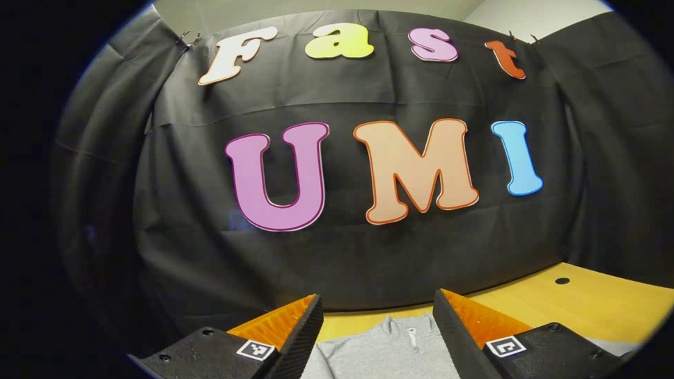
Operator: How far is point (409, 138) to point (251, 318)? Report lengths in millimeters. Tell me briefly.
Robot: Approximately 827 mm.
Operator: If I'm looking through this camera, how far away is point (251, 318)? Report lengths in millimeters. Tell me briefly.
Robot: Its depth is about 599 mm.
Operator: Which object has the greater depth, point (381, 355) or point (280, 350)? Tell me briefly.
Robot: Point (381, 355) is the more distant one.
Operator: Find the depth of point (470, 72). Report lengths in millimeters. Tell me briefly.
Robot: Looks like 602 mm.
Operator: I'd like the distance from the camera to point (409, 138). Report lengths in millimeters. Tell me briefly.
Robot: 590 mm.
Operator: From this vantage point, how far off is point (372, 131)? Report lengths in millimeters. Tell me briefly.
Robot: Roughly 588 mm from the viewpoint.
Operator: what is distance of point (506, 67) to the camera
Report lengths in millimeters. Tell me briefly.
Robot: Somewhere near 590 mm.
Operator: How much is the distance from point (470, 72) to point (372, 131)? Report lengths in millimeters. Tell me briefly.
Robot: 484 mm
